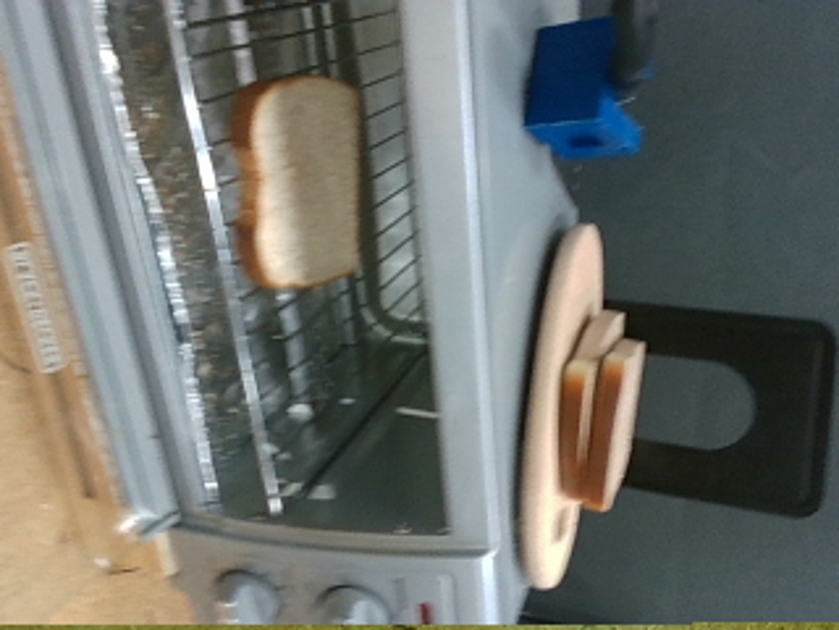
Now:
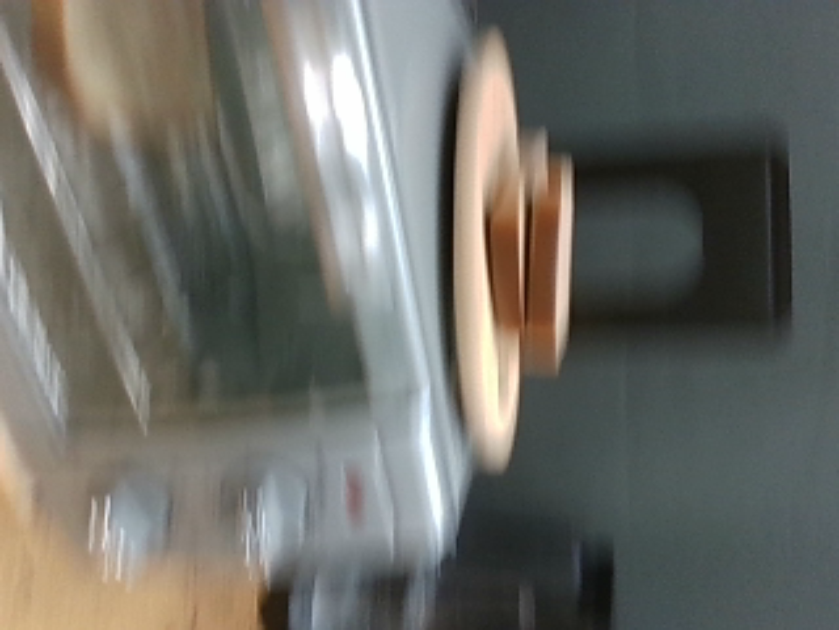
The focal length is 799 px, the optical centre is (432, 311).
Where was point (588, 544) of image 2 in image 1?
out of view
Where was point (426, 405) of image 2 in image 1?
[488, 551]
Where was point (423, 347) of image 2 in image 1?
[491, 506]
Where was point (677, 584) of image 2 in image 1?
out of view
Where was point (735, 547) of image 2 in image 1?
out of view
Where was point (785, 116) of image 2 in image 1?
out of view
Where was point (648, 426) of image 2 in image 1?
[697, 552]
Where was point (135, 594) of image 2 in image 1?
out of view
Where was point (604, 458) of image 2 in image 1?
[652, 572]
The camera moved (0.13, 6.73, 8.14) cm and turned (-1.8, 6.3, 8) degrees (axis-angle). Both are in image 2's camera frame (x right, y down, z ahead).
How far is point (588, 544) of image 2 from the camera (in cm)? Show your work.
In image 1: out of view, so can't triangulate
Depth by eye ≈ 75.8 cm
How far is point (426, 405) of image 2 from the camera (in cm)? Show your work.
In image 1: (488, 551)
Lens distortion: small
Without the rotation = (488, 551) rotated by (1.8, -6.3, -8) degrees = (431, 519)
Parallax in y = 519 − 405 = 114 px
Pixels from centre = 519 − 311 = 208 px
Depth = (focal length × move down − pixels from centre × move ahead) / parallax = (799 × 6.73 − 208 × 8.14) / 114 = (5377.27 − 1693.12) / 114 = 3684.15 / 114 = 32.3 cm
